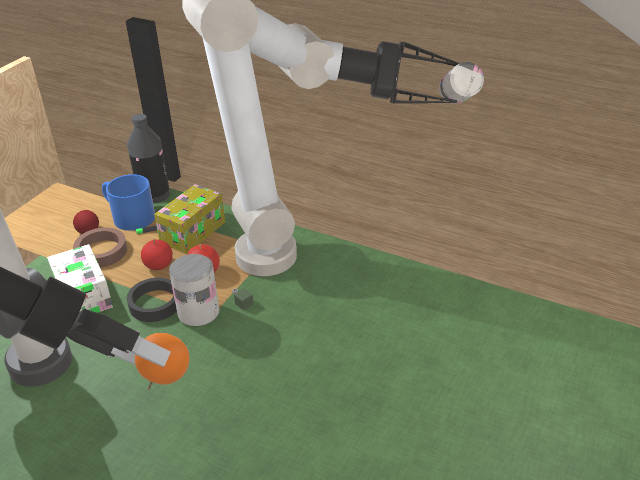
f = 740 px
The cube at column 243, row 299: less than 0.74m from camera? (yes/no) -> no
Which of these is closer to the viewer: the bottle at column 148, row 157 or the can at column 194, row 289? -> the can
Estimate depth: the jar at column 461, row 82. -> 1.36m
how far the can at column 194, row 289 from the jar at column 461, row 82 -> 0.61m
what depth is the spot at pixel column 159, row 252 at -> 1.39m
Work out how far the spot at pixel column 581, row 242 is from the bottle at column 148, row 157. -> 1.86m
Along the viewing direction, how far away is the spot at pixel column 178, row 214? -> 1.45m
